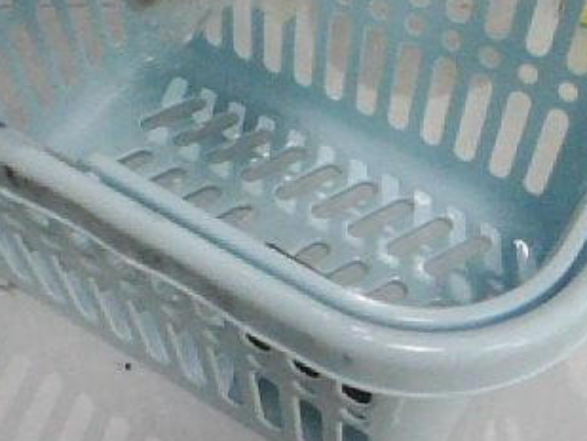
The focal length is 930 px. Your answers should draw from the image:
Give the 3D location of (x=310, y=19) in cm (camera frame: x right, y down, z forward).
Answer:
(0.8, -9.8, 46.4)

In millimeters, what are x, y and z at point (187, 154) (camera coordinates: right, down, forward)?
(-56, -34, 496)

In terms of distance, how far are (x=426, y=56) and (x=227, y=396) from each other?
0.591 feet

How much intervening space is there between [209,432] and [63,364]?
0.253 ft

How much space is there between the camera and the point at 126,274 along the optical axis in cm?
33.4

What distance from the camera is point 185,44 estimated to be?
20.64 inches

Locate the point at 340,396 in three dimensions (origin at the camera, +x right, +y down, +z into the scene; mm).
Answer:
(16, 58, 306)

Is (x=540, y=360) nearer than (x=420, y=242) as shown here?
Yes

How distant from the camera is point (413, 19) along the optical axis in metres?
0.432

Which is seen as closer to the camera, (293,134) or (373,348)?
(373,348)

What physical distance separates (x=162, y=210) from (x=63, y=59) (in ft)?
0.836

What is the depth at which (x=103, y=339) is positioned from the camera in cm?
43.5

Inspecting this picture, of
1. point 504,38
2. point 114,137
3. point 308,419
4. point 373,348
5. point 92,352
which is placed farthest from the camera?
point 114,137

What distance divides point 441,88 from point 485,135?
0.033 m

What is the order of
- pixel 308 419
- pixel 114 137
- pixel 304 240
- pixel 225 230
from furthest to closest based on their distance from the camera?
1. pixel 114 137
2. pixel 304 240
3. pixel 308 419
4. pixel 225 230

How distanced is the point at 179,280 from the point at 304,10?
0.244 meters

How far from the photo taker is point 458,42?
1.403 ft

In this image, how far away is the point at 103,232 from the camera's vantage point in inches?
10.13

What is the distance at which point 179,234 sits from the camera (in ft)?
0.800

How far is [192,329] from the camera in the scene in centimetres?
34.1

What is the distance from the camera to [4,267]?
434mm

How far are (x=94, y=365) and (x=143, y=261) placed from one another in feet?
0.623
